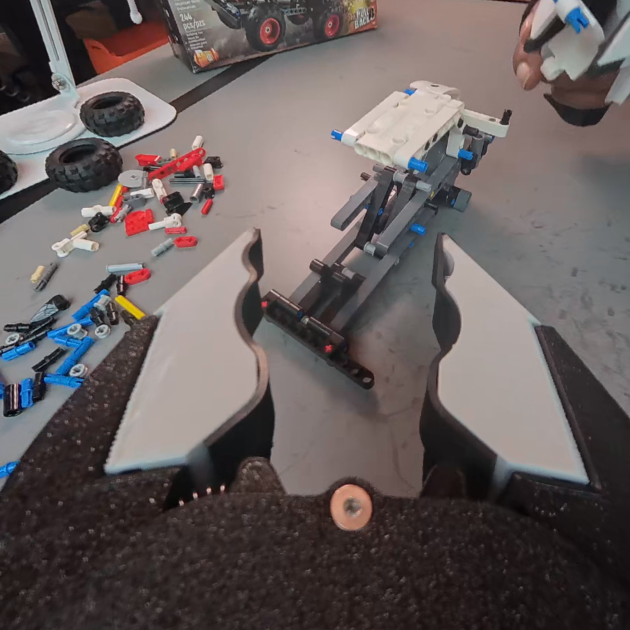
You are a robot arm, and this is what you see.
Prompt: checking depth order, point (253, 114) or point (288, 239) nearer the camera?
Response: Point (288, 239), I think.

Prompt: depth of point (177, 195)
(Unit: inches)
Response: It's about 11.6 inches away.

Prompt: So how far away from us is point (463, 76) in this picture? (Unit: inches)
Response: I'd estimate 14.6 inches.

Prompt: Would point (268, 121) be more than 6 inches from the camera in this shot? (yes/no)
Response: yes

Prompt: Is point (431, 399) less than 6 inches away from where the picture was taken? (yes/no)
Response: yes

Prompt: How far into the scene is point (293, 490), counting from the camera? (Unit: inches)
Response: 7.0 inches from the camera.

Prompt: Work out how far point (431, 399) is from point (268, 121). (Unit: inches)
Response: Looks like 14.4 inches.

